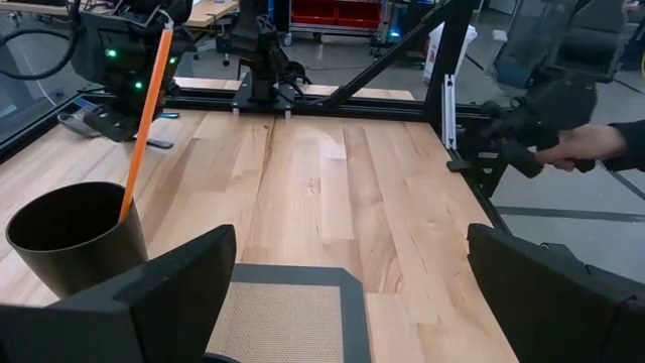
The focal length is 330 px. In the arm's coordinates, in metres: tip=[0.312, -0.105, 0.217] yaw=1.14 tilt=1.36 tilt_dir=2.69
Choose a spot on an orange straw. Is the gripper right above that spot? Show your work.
Orange straw: pixel (144, 120)
Where the gripper would land: below the image
Error right in the image ~ -0.134 m
Error up in the image ~ 0.129 m
Image right, in the arm's axes = (cos(yaw), sin(yaw)) = (cos(1.14), sin(1.14)) = (0.418, 0.909)
Image up, in the arm's axes = (-sin(yaw), cos(yaw)) = (-0.909, 0.418)
Move = error right * image right + error up * image up = -0.134 * (0.418, 0.909) + 0.129 * (-0.909, 0.418) = (-0.173, -0.068) m
Target = tip + move = (0.312, -0.105) + (-0.173, -0.068) = (0.139, -0.173) m
Distance to move = sqrt((-0.173)**2 + (-0.068)**2) = 0.186 m
Lined up (within 0.02 m)? 0.186 >= 0.02, so no
